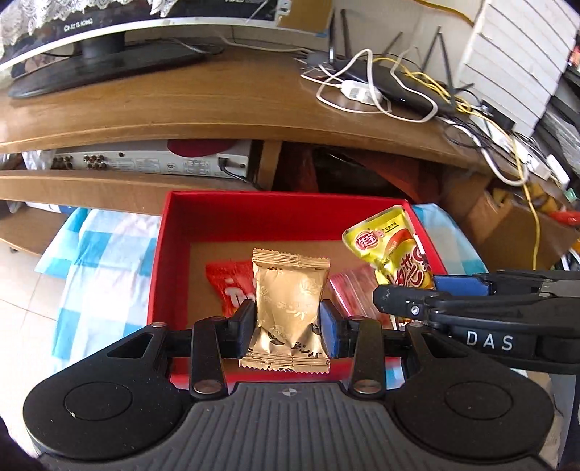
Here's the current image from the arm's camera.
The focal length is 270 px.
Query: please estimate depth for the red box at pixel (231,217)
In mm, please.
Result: around 293mm
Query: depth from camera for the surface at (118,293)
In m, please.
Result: around 0.242m
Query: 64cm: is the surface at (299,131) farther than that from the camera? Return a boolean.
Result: false
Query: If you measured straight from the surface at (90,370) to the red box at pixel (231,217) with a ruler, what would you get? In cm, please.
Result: around 24.7cm
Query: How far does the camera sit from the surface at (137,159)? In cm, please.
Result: around 30.8cm
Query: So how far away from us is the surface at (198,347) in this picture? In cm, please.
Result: around 7.9cm
